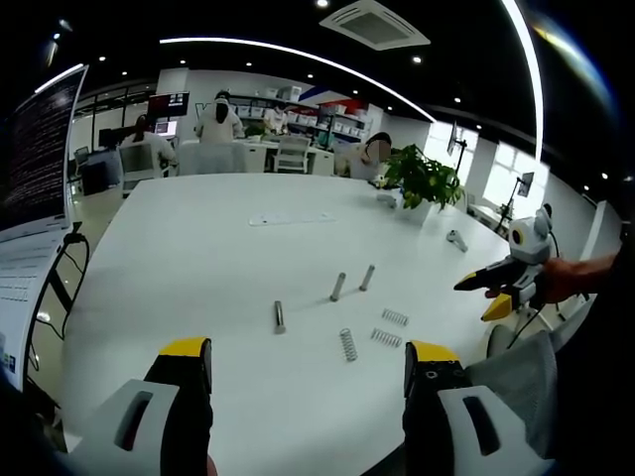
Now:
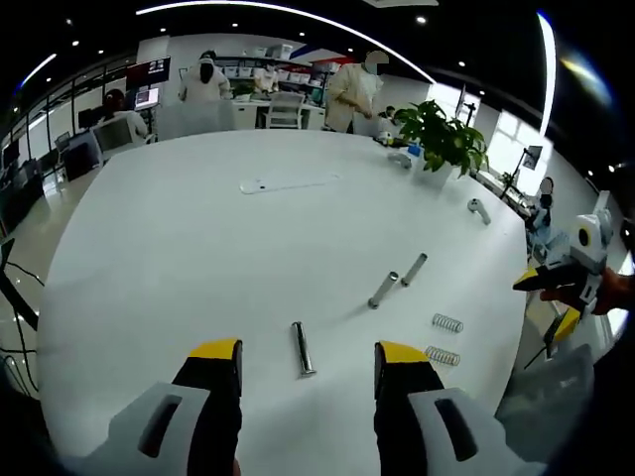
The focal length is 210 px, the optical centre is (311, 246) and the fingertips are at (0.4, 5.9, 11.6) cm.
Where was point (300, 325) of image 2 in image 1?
[279, 304]
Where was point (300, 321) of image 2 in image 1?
[279, 301]
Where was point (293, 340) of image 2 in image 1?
[273, 312]
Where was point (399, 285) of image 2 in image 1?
[357, 289]
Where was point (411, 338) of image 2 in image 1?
[361, 322]
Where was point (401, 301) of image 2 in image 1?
[357, 299]
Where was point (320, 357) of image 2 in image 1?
[291, 324]
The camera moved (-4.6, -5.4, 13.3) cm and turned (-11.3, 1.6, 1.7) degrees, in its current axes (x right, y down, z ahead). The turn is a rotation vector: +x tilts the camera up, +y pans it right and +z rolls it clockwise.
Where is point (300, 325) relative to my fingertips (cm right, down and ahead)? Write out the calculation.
In image 1: (279, 304)
Lens distortion: small
Corrected for the turn = (279, 304) rotated by (11.3, -1.6, -1.7) degrees = (275, 262)
Parallax in y = 262 - 325 = -63 px
Pixels from centre = 262 - 246 = 16 px
Depth = (focal length * move down - pixels from centre * move ahead) / parallax = (210 * (-5.4) - 16 * 13.3) / (-63) = (-1134 - 212.8) / (-63) = -1346.8 / (-63) = 21.4 cm
Right of the camera: about -1.2 cm
Down from the camera: about 8.5 cm
From the fingertips = (right, down, depth) - fingertips = (-1.2, 8.5, 21.4) - (0.4, 5.9, 11.6) = (-1.6, 2.6, 9.8) cm
Would the fingertips close on that exact spot? no
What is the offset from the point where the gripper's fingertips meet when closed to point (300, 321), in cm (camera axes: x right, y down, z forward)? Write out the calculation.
In image 1: (279, 301)
Lens distortion: small
Corrected for the turn = (279, 301) rotated by (11.3, -1.6, -1.7) degrees = (275, 260)
Parallax in y = 260 - 321 = -61 px
Pixels from centre = 260 - 246 = 14 px
Depth = (focal length * move down - pixels from centre * move ahead) / parallax = (210 * (-5.4) - 14 * 13.3) / (-61) = (-1134 - 186.2) / (-61) = -1320.2 / (-61) = 21.6 cm
Right of the camera: about -1.3 cm
Down from the camera: about 8.1 cm
From the fingertips = (right, down, depth) - fingertips = (-1.3, 8.1, 21.6) - (0.4, 5.9, 11.6) = (-1.7, 2.2, 10.0) cm
Would the fingertips close on that exact spot? no
